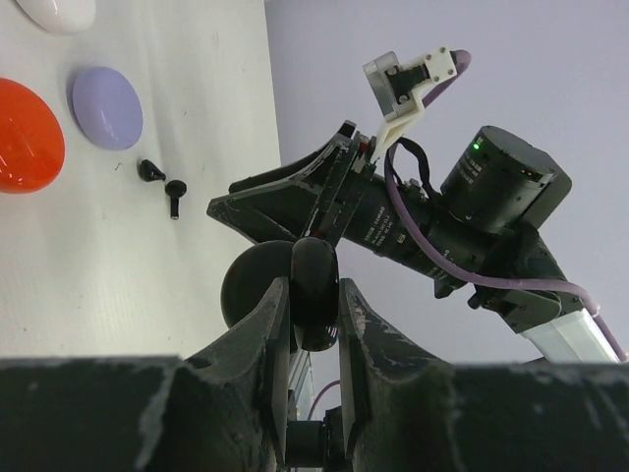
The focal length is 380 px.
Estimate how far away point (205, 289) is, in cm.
37.5
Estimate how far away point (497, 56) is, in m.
0.727
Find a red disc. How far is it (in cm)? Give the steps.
Location: (31, 137)
Edge pixels: (32, 91), (32, 191)
Size in pixels = 191 - 91 = 100 px
Real size ~ 4.5 cm
Depth = focal length * real size / size in pixels = 380 * 4.5 / 100 = 17.1 cm
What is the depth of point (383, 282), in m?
0.818
